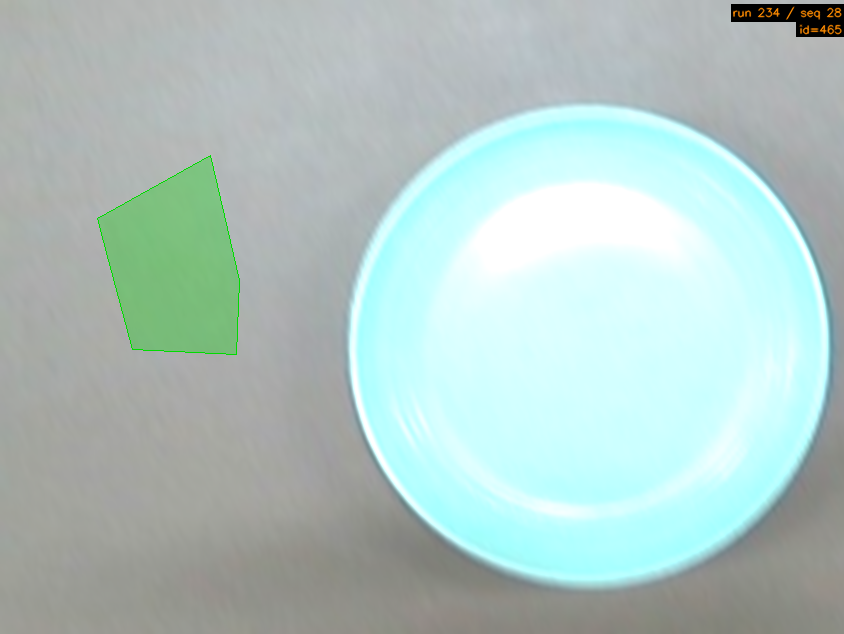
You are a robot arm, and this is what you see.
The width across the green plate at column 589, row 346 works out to 19.7 cm.
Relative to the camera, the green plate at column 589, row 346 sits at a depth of 54.6 cm.
